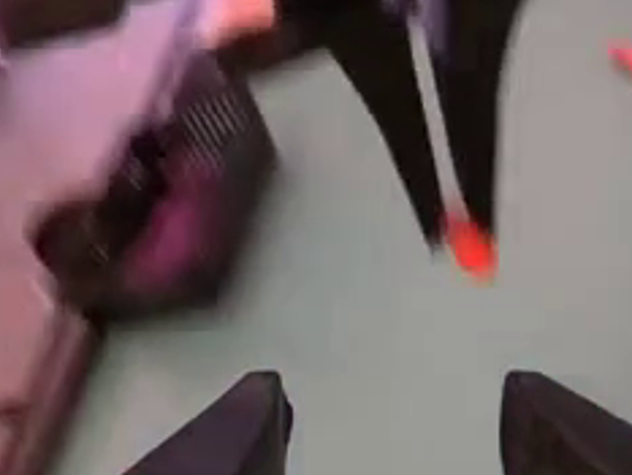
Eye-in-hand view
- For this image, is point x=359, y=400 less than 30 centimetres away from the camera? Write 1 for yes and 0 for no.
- 0
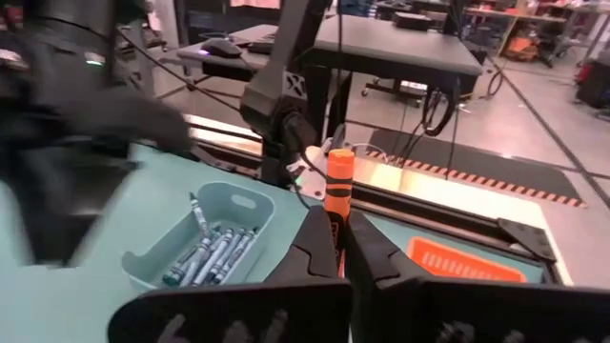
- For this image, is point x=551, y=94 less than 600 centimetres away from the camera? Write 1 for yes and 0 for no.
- 1
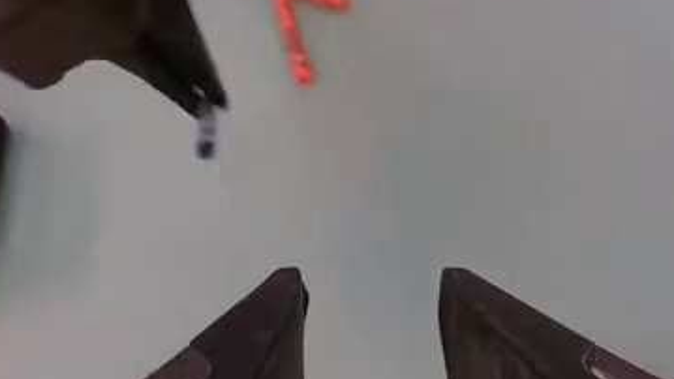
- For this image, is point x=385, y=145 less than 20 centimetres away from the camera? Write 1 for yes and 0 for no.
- 0
